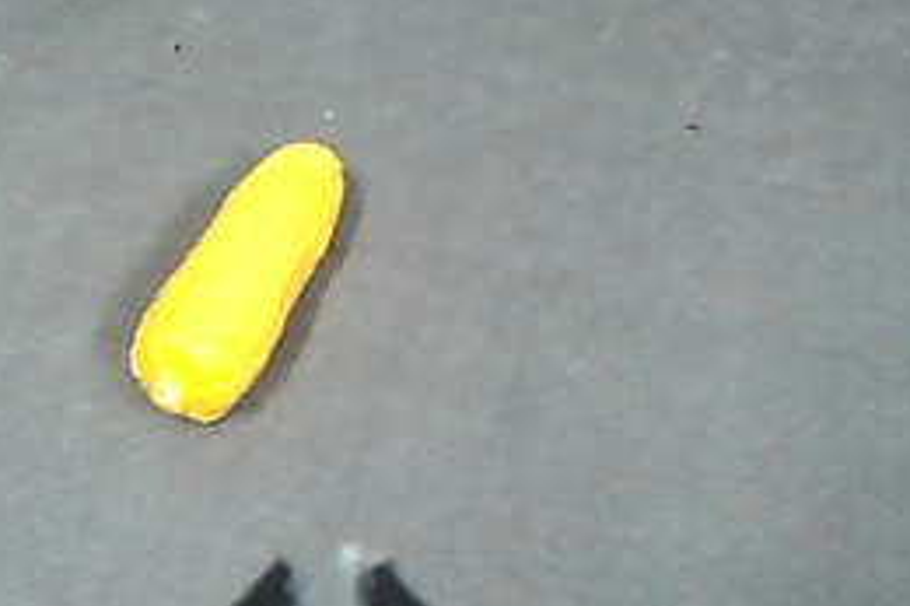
| width of the yellow fruit at [211, 331] in scene | 4 cm. |
